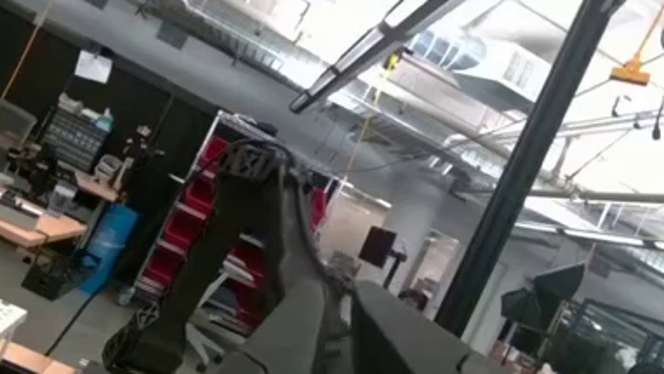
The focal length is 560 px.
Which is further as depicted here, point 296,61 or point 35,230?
point 296,61

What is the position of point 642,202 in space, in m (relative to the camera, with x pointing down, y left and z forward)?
(0.113, -2.122, 4.015)

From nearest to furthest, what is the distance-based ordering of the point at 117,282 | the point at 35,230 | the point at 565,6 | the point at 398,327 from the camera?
1. the point at 398,327
2. the point at 35,230
3. the point at 565,6
4. the point at 117,282

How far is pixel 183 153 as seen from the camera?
3.97 m

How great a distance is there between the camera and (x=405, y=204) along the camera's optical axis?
4692mm

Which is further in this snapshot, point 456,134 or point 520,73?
point 456,134

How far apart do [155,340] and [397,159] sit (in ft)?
13.69

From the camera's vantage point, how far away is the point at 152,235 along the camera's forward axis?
12.611ft

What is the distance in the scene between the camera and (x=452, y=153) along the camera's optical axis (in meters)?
4.63

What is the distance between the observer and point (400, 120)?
4.56 metres

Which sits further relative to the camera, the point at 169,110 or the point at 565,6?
the point at 169,110

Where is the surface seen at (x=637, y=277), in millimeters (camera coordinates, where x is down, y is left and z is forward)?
(702, -2339, 4467)

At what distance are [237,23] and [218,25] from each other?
0.476 feet

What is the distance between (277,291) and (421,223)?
14.171ft

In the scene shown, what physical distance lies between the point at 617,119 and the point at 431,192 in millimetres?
1549

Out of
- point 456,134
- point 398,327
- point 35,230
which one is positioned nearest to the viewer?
point 398,327

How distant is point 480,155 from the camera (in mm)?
4616

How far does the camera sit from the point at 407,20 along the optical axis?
10.721 feet

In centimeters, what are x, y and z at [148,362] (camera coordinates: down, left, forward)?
(21.5, 22.5, 66.5)

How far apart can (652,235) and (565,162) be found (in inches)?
33.73

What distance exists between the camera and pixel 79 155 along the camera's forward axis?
135.50 inches

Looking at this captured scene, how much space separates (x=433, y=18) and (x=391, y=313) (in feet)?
10.66

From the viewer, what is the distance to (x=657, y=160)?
391.9cm
